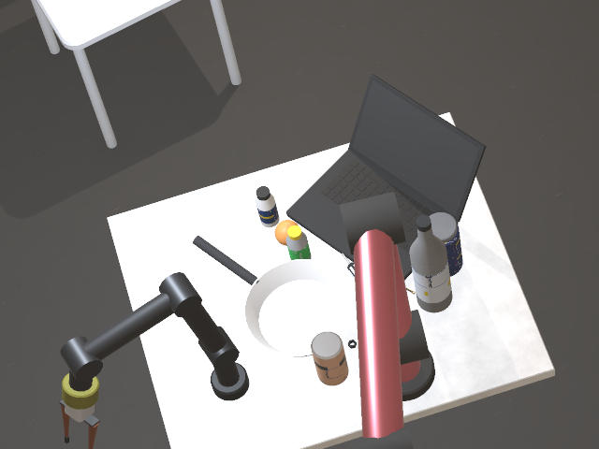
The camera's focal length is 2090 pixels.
I want to know how far the pan seen at (292, 302) is from the camera. Answer in m.
4.49

How much distance separates the camera from the can seen at (329, 358)? Answer in m.
4.27

Quick one: point (283, 340) or point (536, 4), which is farther out from the camera?
point (536, 4)

What is the distance between the camera and the bottle seen at (267, 207)? Answer in m.
4.54

How far is it from the pan seen at (292, 302) over to the bottle seen at (267, 207)? Answer in m.
0.22

Between the can seen at (329, 358) and point (349, 165), how far is it? Answer in m.
0.56

Need the closer of point (169, 282) and point (349, 165) to the camera.
point (169, 282)

